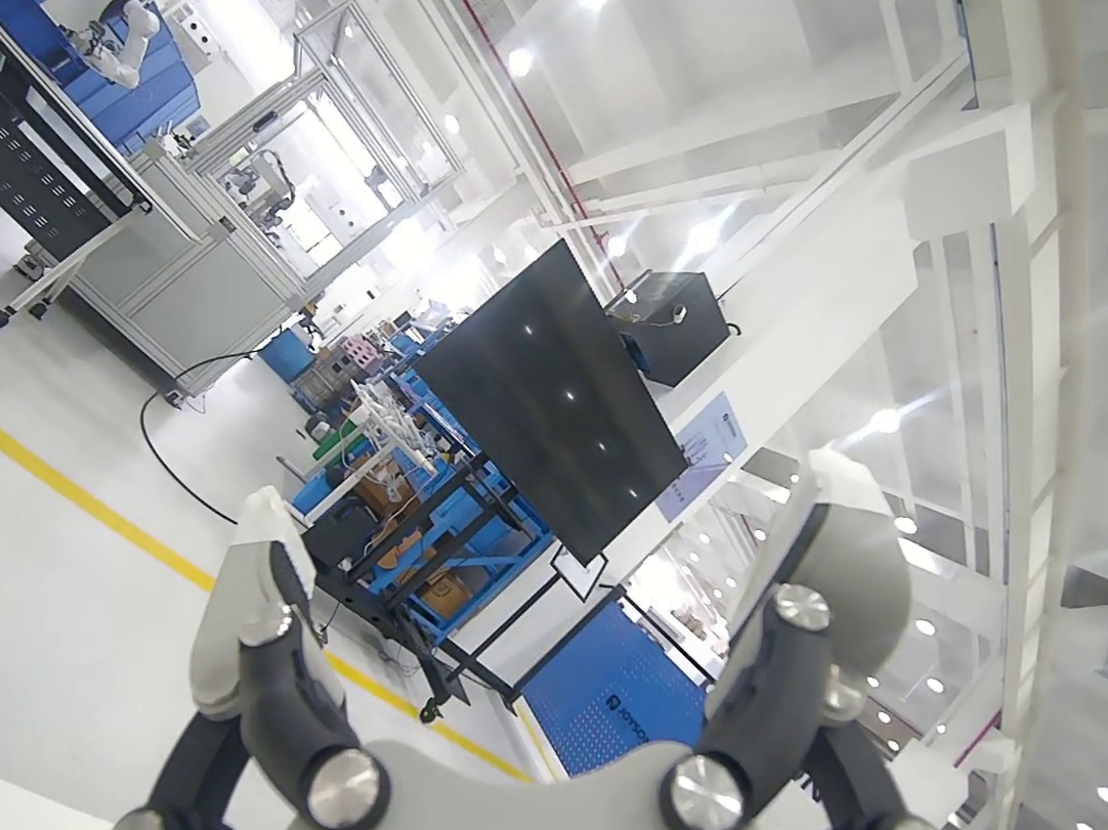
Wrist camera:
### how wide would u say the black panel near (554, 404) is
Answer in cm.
Just about 80.2 cm.

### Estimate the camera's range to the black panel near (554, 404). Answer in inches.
That's 87.0 in.

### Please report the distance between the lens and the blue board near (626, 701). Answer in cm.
Close to 303.1 cm.

